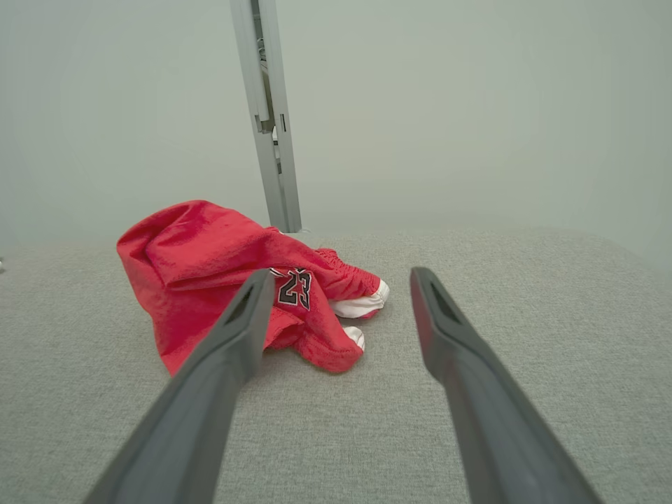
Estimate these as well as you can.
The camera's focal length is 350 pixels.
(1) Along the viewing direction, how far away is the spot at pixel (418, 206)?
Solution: About 781 millimetres
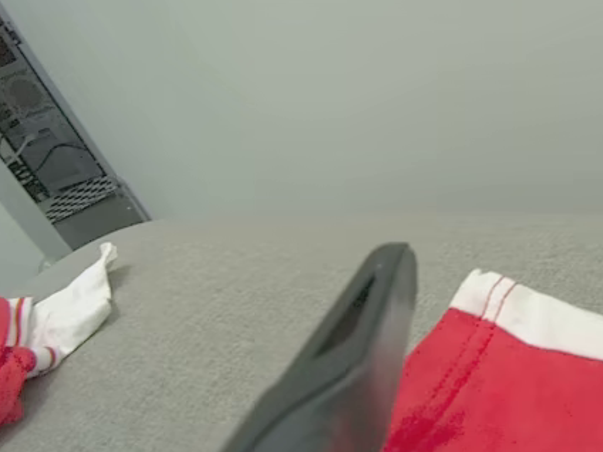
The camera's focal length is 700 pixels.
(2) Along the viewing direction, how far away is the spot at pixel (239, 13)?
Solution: About 860 millimetres
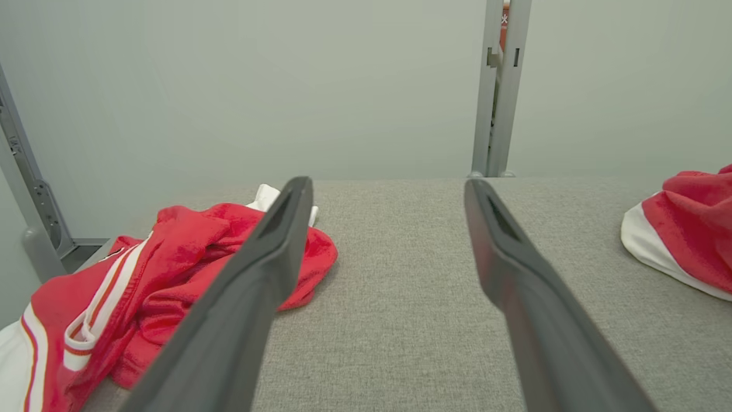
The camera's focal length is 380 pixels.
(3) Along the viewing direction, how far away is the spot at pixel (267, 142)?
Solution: About 793 millimetres
